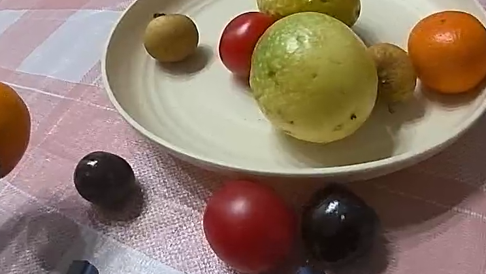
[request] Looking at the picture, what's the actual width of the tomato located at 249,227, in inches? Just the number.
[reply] 1.2
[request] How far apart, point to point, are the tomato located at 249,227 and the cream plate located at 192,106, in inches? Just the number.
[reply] 3.4
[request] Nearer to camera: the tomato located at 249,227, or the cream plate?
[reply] tomato
